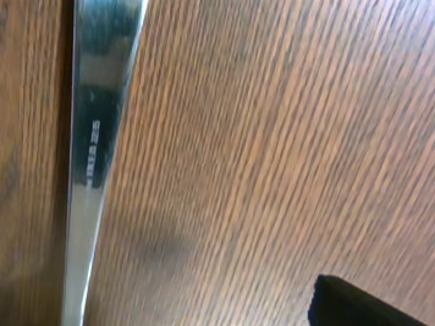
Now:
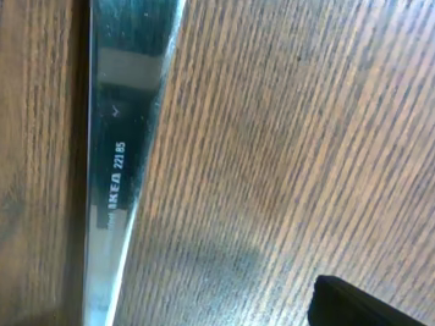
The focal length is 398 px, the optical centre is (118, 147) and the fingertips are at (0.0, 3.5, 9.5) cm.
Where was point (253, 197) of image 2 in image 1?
[205, 172]
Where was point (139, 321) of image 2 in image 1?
[114, 281]
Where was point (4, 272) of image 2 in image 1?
[0, 234]
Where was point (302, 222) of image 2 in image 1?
[246, 195]
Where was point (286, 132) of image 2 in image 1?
[229, 118]
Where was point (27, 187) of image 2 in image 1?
[22, 159]
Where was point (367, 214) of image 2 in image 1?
[298, 189]
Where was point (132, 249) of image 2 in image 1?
[106, 215]
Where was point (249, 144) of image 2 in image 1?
[201, 127]
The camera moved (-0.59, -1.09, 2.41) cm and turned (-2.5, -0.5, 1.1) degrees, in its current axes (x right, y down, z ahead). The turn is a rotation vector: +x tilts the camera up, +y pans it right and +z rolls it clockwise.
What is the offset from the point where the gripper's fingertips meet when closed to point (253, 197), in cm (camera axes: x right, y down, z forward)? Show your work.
In image 1: (205, 172)
Lens distortion: small
Corrected for the turn = (205, 172) rotated by (2.5, 0.5, -1.1) degrees = (209, 153)
Shift in x = 209 - 253 = -44 px
Pixels from centre = 209 - 118 = 91 px
Depth = (focal length × move right - pixels from centre × move ahead) / shift = (398 × (-0.59) - 91 × 2.41) / (-44) = (-234.82 - 219.31) / (-44) = -454.13 / (-44) = 10.3 cm
Right of the camera = (x - centre x) × depth / focal length = (253 - 118) × 10.3 / 398 = 3.5 cm
Down from the camera = (y - centre y) × depth / focal length = (197 - 147) × 10.3 / 398 = 1.3 cm
Offset = (right, down, depth) - fingertips = (3.5, 1.3, 10.3) - (0.0, 3.5, 9.5) = (3.5, -2.2, 0.8) cm
If I closed now, would that point be between the fingertips? no
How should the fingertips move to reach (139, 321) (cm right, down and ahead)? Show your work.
In image 1: (114, 281)
Lens distortion: small
Corrected for the turn = (114, 281) rotated by (2.5, 0.5, -1.1) degrees = (120, 262)
Shift in y = 262 - 321 = -59 px
Pixels from centre = 262 - 147 = 115 px
Depth = (focal length × move down - pixels from centre × move ahead) / shift = (398 × (-1.09) - 115 × 2.41) / (-59) = (-433.82 - 277.15) / (-59) = -710.97 / (-59) = 12.1 cm
Right of the camera = (x - centre x) × depth / focal length = (139 - 118) × 12.1 / 398 = 0.6 cm
Down from the camera = (y - centre y) × depth / focal length = (321 - 147) × 12.1 / 398 = 5.3 cm
Offset = (right, down, depth) - fingertips = (0.6, 5.3, 12.1) - (0.0, 3.5, 9.5) = (0.6, 1.8, 2.6) cm
If I closed now, would that point be between the fingertips? no
